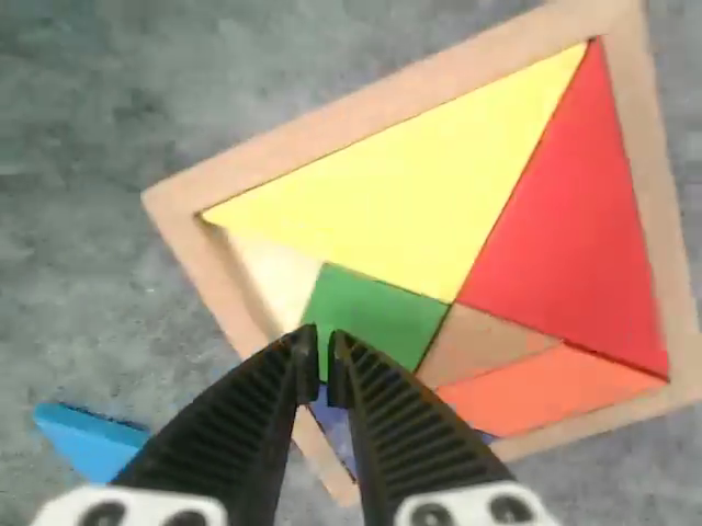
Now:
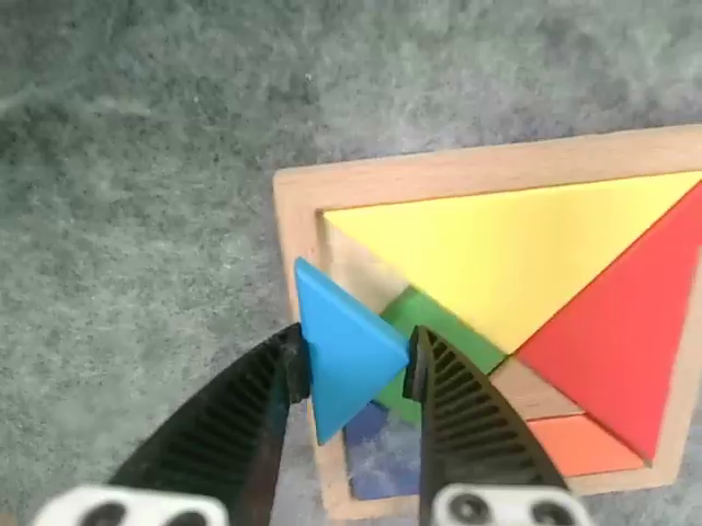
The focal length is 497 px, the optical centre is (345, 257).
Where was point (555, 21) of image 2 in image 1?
out of view
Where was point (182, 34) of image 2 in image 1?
[17, 88]
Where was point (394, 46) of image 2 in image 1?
[212, 27]
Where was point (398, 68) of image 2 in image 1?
[225, 47]
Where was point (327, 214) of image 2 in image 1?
[205, 214]
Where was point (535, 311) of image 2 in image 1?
[461, 249]
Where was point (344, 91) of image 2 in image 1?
[184, 88]
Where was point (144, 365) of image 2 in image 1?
[116, 401]
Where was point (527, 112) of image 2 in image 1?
[373, 45]
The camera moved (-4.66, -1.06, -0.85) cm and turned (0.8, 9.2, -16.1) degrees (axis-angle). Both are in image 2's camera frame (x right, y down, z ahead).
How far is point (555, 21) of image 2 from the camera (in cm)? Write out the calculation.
Match in image 1: out of view, so can't triangulate
Depth ≈ 12.5 cm
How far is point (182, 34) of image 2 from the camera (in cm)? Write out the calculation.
Match in image 1: (17, 88)
Lens distortion: small
Corrected for the turn = (17, 88) rotated by (-0.8, -9.2, 16.1) degrees = (-39, -30)
Parallax in x = -39 - 182 = -221 px
Pixels from centre = -39 - 345 = -384 px
Depth = (focal length · move right - pixels from centre · move ahead) / parallax = (497 · (-4.66) - (-384) · (-0.85)) / (-221) = (-2316.02 - 326.4) / (-221) = -2642.42 / (-221) = 12.0 cm
